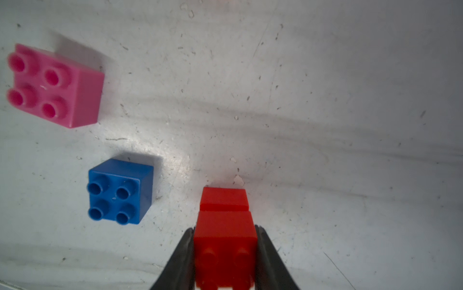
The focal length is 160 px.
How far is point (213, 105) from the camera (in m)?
0.106
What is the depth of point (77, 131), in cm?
10.8
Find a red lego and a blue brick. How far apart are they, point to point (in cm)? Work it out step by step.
Red lego: at (224, 198), depth ≈ 10.5 cm
Blue brick: at (120, 190), depth ≈ 9.7 cm
Difference across the image ≈ 6.2 cm
Depth difference = 10.5 - 9.7 = 0.8 cm
Total distance = √(difference across the image² + depth difference²) = √(6.2² + 0.8²) = 6.3 cm
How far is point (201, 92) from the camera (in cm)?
10.4
